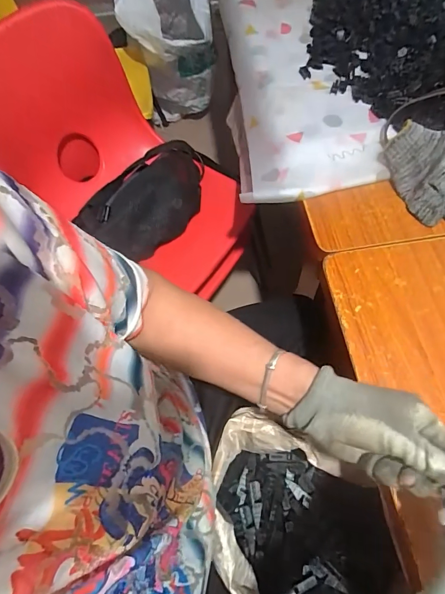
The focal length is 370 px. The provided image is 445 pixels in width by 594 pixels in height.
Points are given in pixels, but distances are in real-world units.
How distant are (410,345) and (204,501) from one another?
299mm

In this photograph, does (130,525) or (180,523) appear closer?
(130,525)

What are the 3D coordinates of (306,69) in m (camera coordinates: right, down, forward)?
(0.149, -0.398, 0.639)

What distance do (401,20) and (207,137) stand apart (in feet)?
3.11

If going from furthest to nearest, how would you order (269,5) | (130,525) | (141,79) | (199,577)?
(141,79) → (269,5) → (199,577) → (130,525)

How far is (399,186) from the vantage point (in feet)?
1.65

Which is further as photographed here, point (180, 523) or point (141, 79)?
point (141, 79)

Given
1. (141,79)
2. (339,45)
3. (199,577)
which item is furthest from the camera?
(141,79)

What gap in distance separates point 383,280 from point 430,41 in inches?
19.22

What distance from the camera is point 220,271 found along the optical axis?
855 mm

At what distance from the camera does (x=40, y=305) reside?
0.740ft

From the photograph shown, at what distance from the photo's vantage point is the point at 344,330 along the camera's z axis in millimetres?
430

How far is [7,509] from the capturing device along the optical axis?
19.5 cm

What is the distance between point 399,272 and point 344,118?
11.34 inches

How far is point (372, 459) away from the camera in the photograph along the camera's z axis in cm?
30.5

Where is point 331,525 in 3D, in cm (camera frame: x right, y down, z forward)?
(17.6, 36.6, 57.2)

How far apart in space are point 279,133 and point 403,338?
366mm

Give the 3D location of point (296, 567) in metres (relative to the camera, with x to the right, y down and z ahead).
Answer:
(0.116, 0.422, 0.560)

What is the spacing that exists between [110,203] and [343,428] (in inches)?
22.87

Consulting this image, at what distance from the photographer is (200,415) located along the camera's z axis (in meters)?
0.51

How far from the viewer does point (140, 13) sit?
3.344 feet

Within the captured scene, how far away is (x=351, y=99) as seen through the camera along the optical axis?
605 mm
